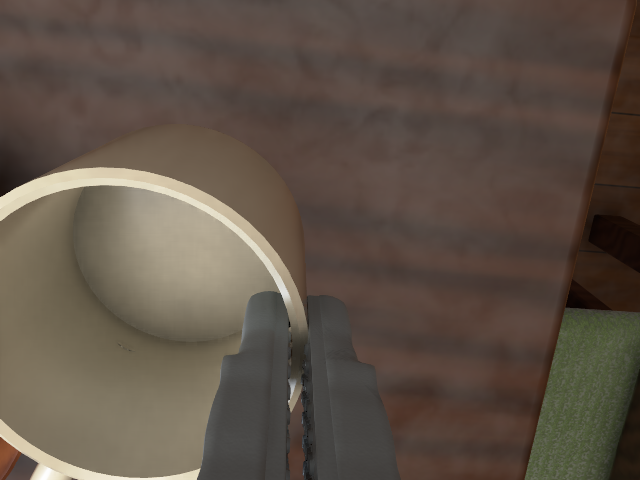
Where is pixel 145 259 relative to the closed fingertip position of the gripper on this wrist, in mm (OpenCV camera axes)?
(-56, -16, 45)

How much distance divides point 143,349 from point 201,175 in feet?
0.317

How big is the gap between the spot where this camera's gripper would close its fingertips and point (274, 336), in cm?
2.9

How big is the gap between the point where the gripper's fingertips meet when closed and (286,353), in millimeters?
36

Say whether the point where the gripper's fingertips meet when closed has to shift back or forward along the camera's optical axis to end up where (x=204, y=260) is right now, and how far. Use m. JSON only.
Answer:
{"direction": "forward", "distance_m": 0.045}

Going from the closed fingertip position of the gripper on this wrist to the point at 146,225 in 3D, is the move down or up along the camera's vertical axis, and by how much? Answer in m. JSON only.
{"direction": "up", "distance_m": 0.028}

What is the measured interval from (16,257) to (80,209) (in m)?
0.041

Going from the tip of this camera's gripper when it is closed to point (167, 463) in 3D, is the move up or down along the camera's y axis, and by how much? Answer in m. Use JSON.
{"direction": "down", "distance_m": 0.039}

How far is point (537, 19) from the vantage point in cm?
34.2

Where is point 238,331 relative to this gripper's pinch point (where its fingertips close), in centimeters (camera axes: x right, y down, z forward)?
(-2.4, 1.2, 5.6)

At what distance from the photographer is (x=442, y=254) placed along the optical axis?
383 millimetres

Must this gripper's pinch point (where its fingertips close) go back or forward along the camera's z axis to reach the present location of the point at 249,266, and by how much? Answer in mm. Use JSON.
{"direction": "forward", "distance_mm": 46}

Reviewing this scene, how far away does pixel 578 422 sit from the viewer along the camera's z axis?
81.4 centimetres

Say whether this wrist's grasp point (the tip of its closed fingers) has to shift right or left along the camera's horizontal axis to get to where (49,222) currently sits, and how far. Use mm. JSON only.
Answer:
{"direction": "left", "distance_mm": 78}

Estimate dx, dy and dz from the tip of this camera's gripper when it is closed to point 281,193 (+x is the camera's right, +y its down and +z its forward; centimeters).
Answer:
(-0.5, -3.8, 1.9)

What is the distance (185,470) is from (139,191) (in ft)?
0.308

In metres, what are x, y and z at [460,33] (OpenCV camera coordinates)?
(0.082, -0.120, 0.342)

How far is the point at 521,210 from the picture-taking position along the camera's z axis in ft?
1.236

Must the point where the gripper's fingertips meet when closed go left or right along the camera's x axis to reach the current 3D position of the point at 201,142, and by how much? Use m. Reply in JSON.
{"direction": "left", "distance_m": 0.028}

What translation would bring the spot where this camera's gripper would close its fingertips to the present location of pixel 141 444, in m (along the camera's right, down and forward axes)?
(-0.045, 0.037, 0.005)
